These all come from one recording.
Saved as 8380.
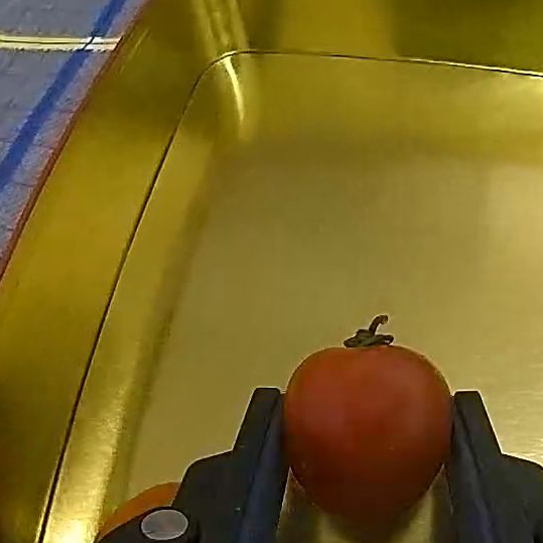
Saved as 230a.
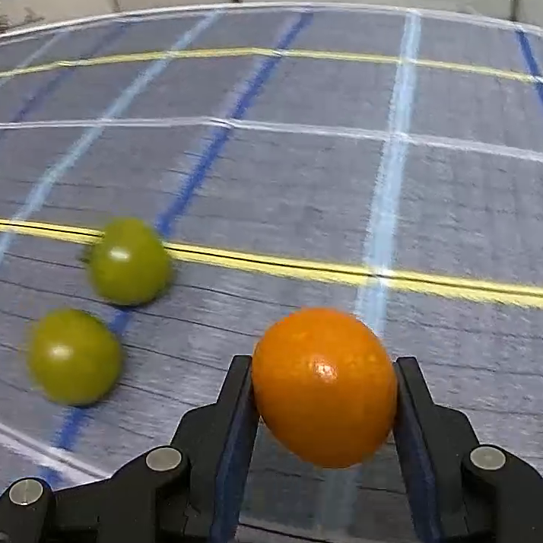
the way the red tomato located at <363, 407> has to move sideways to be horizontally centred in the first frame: left.
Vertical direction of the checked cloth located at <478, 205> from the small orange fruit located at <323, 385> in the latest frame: up
